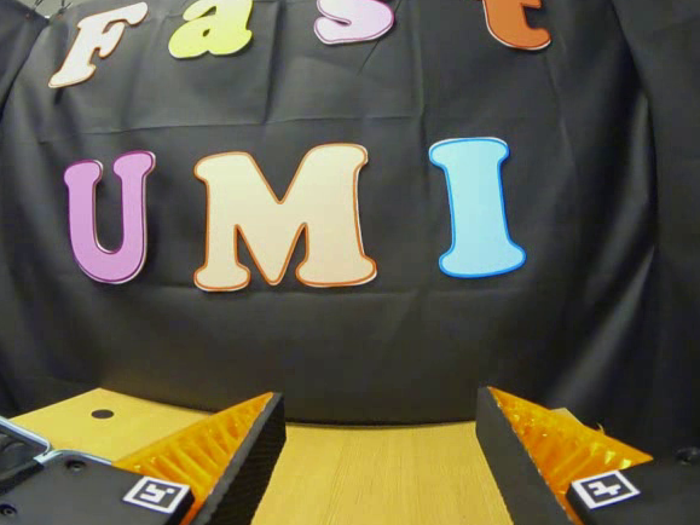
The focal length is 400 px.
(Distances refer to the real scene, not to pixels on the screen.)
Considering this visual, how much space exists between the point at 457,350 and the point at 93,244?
32.82 inches

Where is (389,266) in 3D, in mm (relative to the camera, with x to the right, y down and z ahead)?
(76, 10, 732)

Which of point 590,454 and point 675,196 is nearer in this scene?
point 590,454

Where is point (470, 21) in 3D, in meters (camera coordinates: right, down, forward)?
(0.284, -0.659, 0.731)

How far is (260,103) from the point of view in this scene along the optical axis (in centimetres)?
75.7

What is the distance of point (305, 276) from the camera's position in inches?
29.21

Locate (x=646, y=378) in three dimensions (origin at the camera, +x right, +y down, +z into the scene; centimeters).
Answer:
(71.4, 35.3, 70.9)

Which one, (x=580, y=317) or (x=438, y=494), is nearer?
(x=438, y=494)

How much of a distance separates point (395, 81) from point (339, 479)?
0.883m

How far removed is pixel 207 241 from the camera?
0.748m

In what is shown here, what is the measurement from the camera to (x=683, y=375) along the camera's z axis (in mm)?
593

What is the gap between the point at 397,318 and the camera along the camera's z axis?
0.728 metres

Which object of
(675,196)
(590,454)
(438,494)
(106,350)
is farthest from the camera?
(106,350)

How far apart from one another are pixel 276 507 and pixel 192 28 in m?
1.190

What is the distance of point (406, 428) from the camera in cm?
72.0

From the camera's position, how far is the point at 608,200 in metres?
0.706

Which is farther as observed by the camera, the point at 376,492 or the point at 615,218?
the point at 615,218

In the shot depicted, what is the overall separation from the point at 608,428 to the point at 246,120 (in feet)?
4.087

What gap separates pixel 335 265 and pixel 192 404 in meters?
0.487

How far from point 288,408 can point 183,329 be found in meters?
0.284

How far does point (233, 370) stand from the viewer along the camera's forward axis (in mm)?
753

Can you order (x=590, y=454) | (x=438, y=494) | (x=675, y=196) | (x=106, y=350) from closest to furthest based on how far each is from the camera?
1. (x=590, y=454)
2. (x=438, y=494)
3. (x=675, y=196)
4. (x=106, y=350)

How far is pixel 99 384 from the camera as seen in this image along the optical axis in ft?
2.567
